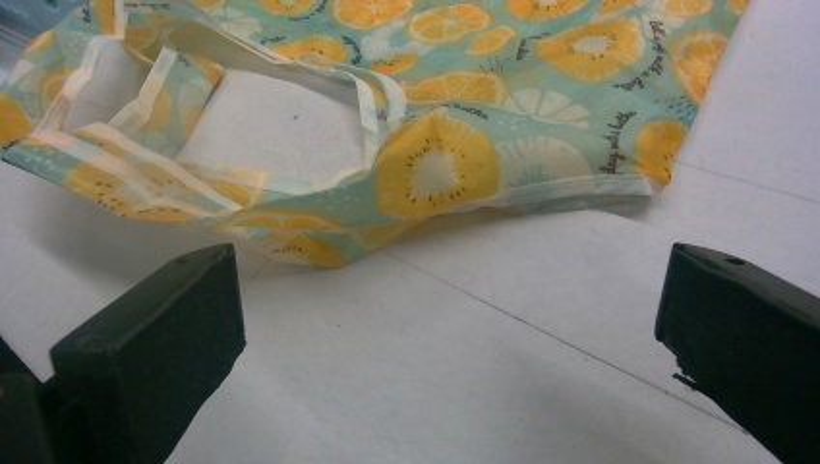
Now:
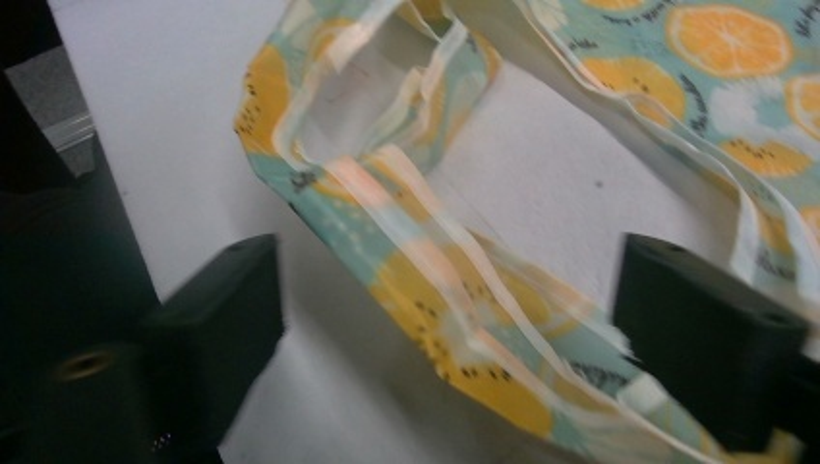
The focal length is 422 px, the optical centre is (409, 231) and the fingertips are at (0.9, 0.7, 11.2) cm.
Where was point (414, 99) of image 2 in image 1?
[139, 105]
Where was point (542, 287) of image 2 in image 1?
[240, 179]
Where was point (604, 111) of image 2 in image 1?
[298, 75]
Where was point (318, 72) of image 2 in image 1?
[59, 106]
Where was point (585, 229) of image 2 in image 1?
[288, 146]
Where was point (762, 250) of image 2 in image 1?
[379, 110]
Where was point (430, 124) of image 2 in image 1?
[152, 117]
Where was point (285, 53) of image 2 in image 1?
[15, 96]
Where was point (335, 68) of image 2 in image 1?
[72, 101]
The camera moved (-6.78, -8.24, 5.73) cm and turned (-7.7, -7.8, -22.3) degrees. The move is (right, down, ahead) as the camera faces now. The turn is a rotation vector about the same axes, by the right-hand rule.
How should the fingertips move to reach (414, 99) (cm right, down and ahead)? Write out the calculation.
Same point in image 1: (139, 105)
Lens distortion: small
Corrected for the turn = (139, 105) rotated by (7.7, 7.8, 22.3) degrees = (275, -32)
Disparity in x = 275 − 414 = -139 px
Pixels from centre = 275 − 409 = -134 px
Depth = (focal length × move right − pixels from centre × move ahead) / disparity = (422 × (-6.78) − (-134) × 5.73) / (-139) = (-2861.16 − (-767.82)) / (-139) = -2093.34 / (-139) = 15.1 cm
Right of the camera = (x − centre x) × depth / focal length = (414 − 409) × 15.1 / 422 = 0.2 cm
Down from the camera = (y − centre y) × depth / focal length = (99 − 231) × 15.1 / 422 = -4.7 cm
From the fingertips = (right, down, depth) − fingertips = (0.2, -4.7, 15.1) − (0.9, 0.7, 11.2) = (-0.7, -5.4, 3.9) cm
Between the fingers? no
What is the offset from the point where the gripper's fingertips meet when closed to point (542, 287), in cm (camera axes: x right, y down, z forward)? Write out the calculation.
Same point in image 1: (240, 179)
Lens distortion: small
Corrected for the turn = (240, 179) rotated by (7.7, 7.8, 22.3) degrees = (340, 75)
Disparity in y = 75 − 287 = -212 px
Pixels from centre = 75 − 231 = -156 px
Depth = (focal length × move down − pixels from centre × move ahead) / disparity = (422 × (-8.24) − (-156) × 5.73) / (-212) = (-3477.28 − (-893.88)) / (-212) = -2583.4 / (-212) = 12.2 cm
Right of the camera = (x − centre x) × depth / focal length = (542 − 409) × 12.2 / 422 = 3.8 cm
Down from the camera = (y − centre y) × depth / focal length = (287 − 231) × 12.2 / 422 = 1.6 cm
From the fingertips = (right, down, depth) − fingertips = (3.8, 1.6, 12.2) − (0.9, 0.7, 11.2) = (2.9, 0.9, 1.0) cm
Between the fingers? maybe
